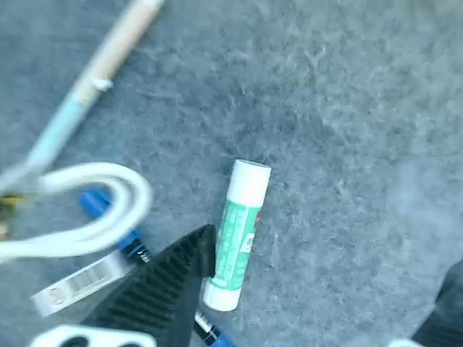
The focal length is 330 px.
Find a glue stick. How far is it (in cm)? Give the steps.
Location: (239, 234)
Edge pixels: (218, 311), (253, 162)
Size in pixels = √((253 − 218)² + (311 − 162)²) = 153 px
Physical size ≈ 8.3 cm
Depth = focal length × physical size / size in pixels = 330 × 8.3 / 153 = 17.9 cm
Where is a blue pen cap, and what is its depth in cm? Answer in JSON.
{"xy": [98, 203], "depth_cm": 19.6}
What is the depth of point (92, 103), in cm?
19.7
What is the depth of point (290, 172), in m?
0.18
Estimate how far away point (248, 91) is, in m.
0.18
